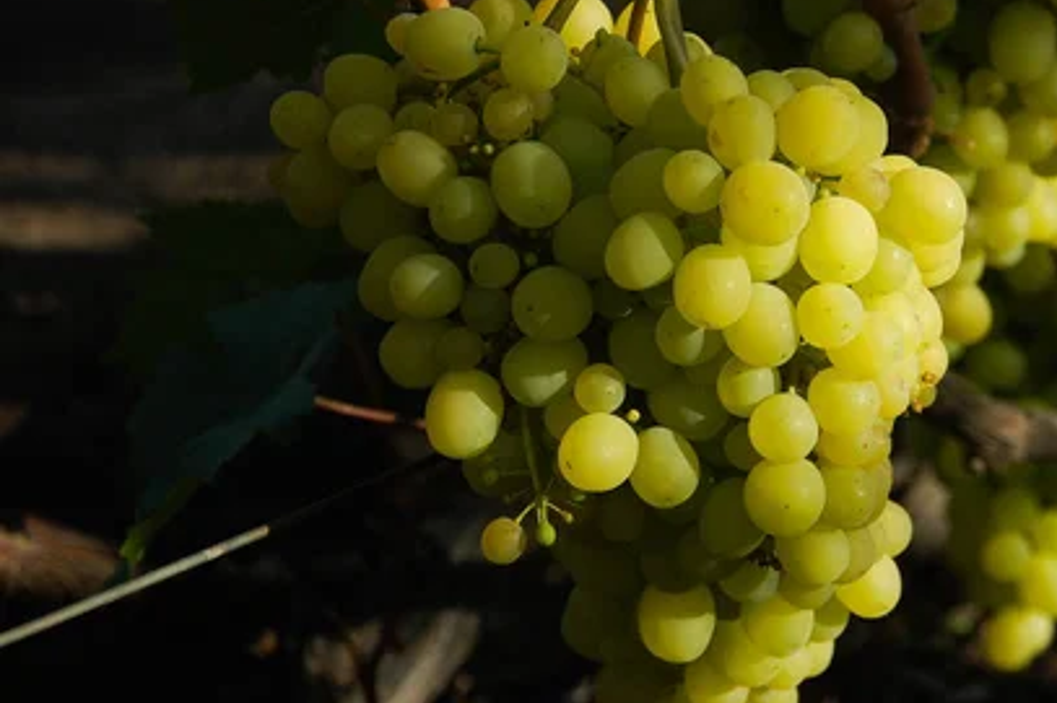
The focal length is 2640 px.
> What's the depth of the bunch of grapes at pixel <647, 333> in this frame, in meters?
about 0.605 m
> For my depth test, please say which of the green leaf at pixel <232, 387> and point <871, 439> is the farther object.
the green leaf at pixel <232, 387>
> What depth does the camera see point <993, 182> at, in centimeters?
about 78.6 cm
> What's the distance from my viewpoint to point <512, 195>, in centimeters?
about 59.3 cm
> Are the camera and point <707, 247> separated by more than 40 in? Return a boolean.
false
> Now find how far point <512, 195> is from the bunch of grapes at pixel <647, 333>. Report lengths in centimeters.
about 4.5 cm
